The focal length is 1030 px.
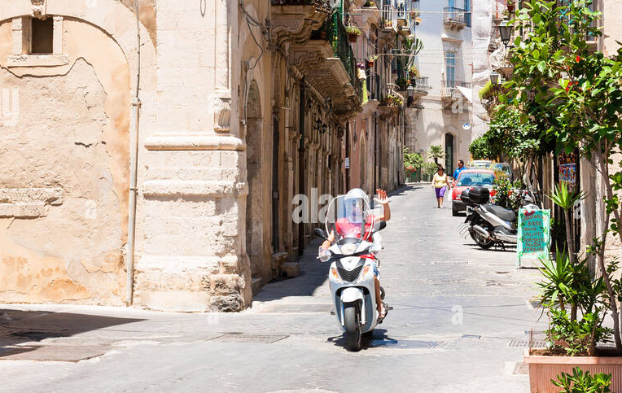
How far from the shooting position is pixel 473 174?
35238 mm

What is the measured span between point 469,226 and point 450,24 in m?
47.1

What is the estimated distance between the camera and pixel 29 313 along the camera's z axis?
46.4 feet

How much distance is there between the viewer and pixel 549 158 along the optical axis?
27.7 metres

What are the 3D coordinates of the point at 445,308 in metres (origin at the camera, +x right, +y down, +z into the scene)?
(1.90, 1.58, 14.39)

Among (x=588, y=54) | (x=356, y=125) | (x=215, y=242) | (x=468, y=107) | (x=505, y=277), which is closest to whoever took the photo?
(x=588, y=54)

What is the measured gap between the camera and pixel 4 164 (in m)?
15.6

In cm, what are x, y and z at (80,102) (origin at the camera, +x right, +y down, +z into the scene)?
(-343, -139, 1546)

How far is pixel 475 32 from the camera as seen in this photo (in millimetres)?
74864

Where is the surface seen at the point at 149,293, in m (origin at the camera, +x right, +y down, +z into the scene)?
(-2.32, 1.39, 14.73)

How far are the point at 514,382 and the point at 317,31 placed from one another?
1482 cm

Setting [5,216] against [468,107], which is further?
[468,107]

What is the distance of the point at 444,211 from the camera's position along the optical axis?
39376 mm

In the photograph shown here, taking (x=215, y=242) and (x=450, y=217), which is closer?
(x=215, y=242)

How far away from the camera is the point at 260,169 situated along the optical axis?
60.2 feet

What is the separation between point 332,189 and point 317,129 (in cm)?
742

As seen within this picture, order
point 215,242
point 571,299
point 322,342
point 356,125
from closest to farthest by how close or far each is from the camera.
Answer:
point 571,299
point 322,342
point 215,242
point 356,125

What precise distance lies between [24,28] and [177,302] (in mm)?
4819

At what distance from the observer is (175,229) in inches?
581

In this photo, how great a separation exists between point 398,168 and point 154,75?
52.0 meters

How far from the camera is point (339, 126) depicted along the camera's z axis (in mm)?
38292

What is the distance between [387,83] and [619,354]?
51.6 m

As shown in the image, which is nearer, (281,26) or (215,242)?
(215,242)
